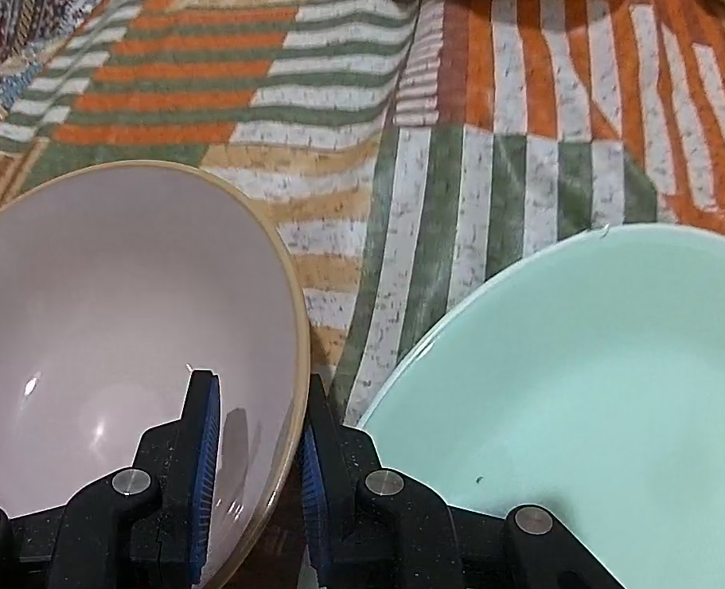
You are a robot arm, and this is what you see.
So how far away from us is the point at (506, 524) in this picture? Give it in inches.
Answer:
2.9 in
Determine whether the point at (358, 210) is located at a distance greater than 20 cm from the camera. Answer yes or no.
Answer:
No
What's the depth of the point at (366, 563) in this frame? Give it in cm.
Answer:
6.8 cm
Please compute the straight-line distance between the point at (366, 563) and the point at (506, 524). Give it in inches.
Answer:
1.0 in
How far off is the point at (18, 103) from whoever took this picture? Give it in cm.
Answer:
26.9 cm
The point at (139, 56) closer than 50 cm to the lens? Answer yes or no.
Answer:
Yes
